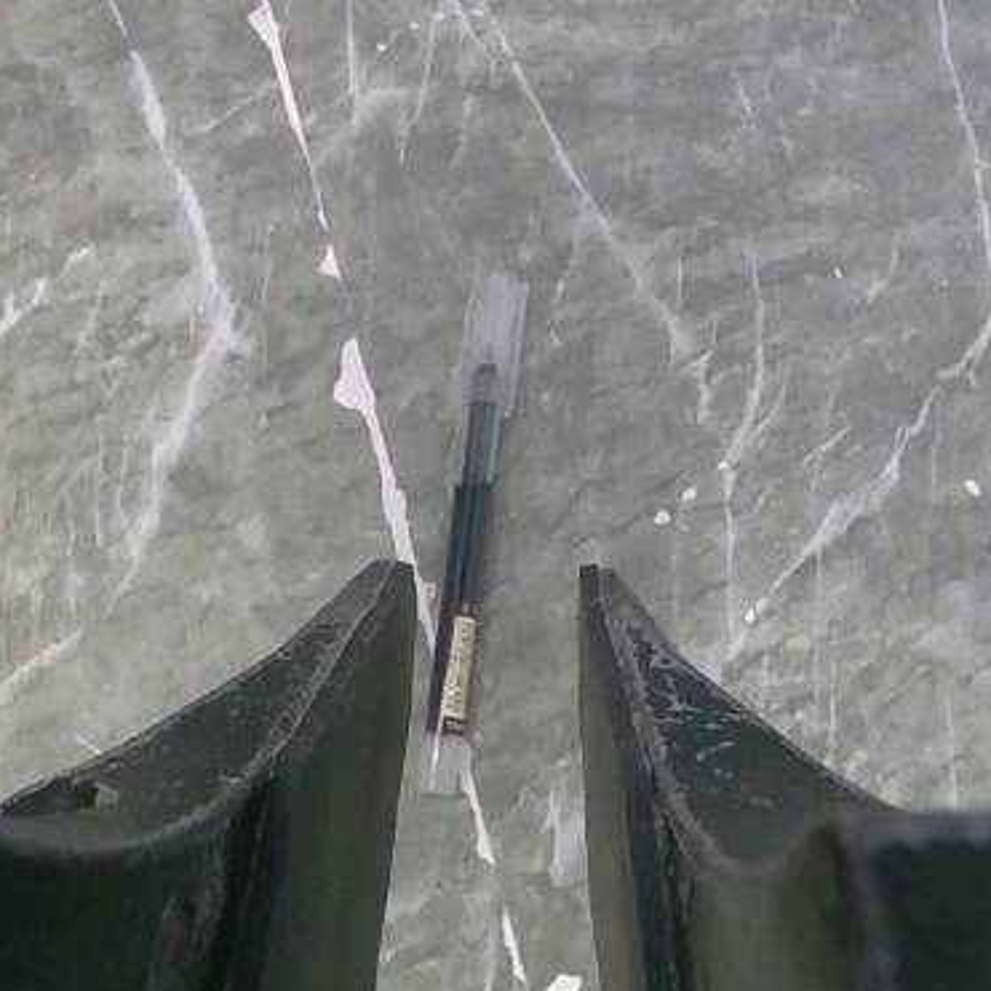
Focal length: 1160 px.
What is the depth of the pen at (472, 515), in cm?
31.3
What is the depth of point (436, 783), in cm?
28.5
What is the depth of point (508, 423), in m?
0.321
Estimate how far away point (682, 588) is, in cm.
31.2
